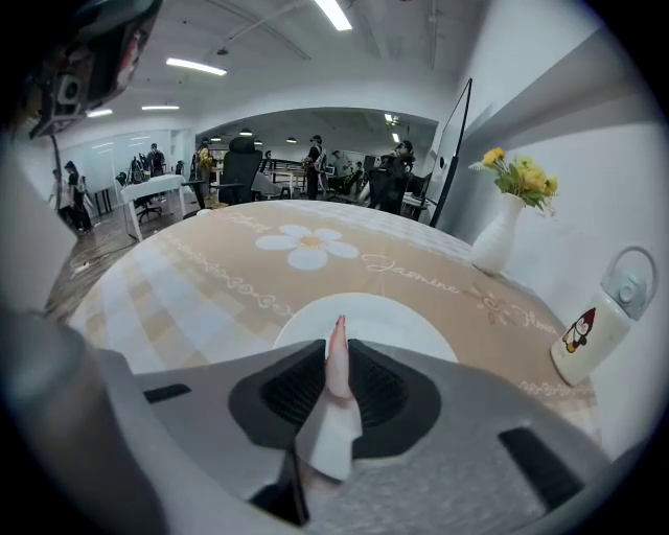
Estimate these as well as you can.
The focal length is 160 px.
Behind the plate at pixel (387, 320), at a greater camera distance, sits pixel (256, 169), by 108 centimetres.
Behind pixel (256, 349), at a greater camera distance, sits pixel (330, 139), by 392 centimetres.
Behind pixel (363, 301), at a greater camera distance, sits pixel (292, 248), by 10 centimetres.
